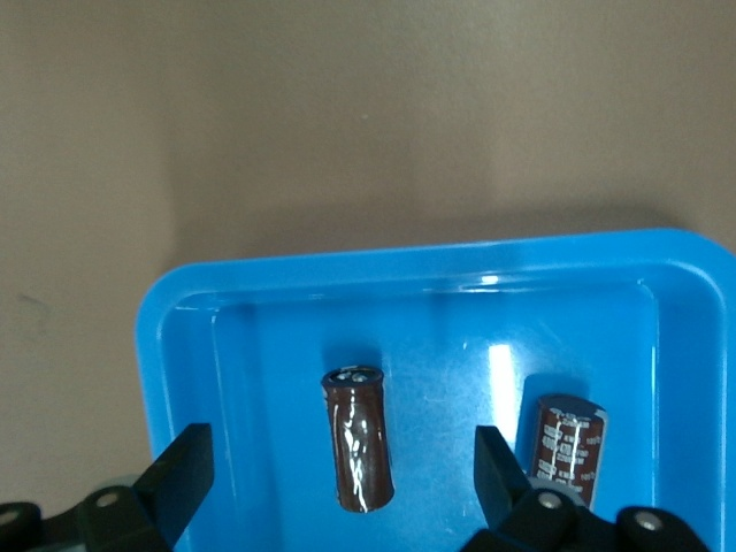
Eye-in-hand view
What's the distance from my viewpoint to point <25, 148>, in inches? Number only.

9

what is distance of the electrolytic capacitor at pixel <359, 437> to the camera
Give it in inches. Number only.

8

which one closer to camera, point <564, 243> or point <178, 102>?

point <564, 243>

Is point <87, 229> nearer to the camera than point <597, 146>, or the other way round?

point <597, 146>

I'd like the distance from the camera to point <426, 208>. Give it in inches. Number only.

8

